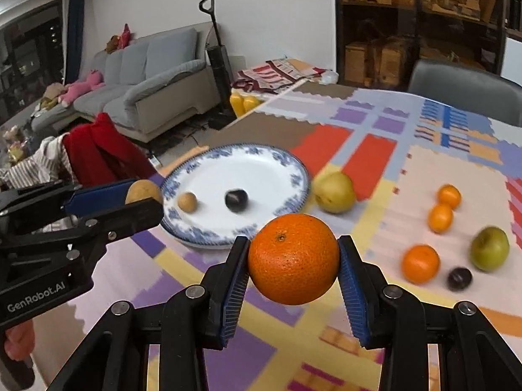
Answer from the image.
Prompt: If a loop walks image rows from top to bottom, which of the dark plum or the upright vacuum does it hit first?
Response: The upright vacuum.

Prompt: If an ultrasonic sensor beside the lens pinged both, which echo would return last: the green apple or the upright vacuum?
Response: The upright vacuum.

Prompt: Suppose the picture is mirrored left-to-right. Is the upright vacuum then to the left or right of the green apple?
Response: Right.

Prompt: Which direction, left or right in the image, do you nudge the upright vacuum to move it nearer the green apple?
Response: Right.

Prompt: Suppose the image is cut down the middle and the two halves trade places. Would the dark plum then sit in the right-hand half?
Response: No.

